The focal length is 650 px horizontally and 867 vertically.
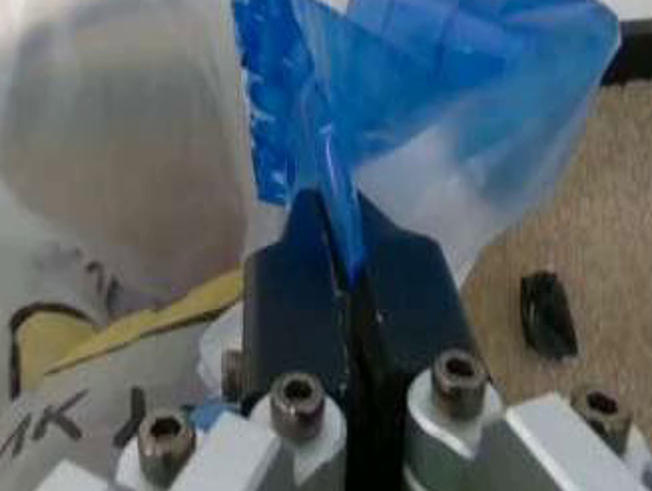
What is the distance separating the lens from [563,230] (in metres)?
0.536

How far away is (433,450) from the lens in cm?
8.8

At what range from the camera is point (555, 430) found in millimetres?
79

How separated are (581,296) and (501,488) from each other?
1.510ft

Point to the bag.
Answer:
[70, 136]

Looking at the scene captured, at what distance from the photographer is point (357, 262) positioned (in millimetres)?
116

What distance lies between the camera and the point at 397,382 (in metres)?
0.095

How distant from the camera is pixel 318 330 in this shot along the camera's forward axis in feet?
0.329

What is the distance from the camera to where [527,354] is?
49.6cm

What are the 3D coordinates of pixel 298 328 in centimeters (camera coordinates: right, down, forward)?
(-0.5, 1.0, 10.1)

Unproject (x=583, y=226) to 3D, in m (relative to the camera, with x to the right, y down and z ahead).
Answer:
(0.201, -0.012, 0.534)

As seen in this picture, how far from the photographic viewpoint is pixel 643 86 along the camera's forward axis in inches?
22.83
